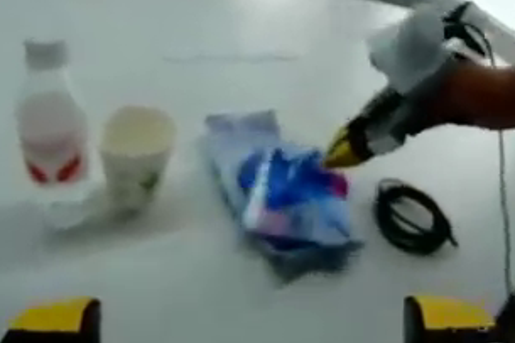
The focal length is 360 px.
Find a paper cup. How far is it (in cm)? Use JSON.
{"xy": [137, 134], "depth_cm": 30.6}
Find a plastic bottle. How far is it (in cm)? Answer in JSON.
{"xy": [51, 122], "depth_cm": 21.8}
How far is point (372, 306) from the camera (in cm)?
31.0
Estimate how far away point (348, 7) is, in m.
1.245
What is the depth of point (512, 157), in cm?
66.5
